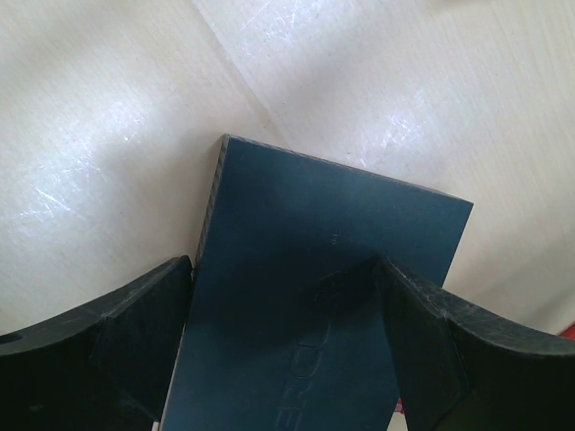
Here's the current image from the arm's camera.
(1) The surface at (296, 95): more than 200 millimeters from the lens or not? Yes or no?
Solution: no
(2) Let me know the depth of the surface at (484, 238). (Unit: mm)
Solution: 185 millimeters
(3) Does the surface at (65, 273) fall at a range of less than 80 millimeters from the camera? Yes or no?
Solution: no
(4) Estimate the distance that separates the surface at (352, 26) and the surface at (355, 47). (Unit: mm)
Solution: 7 millimeters
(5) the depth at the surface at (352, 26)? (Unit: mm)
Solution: 146 millimeters
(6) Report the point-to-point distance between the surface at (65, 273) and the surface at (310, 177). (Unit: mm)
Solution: 99 millimeters
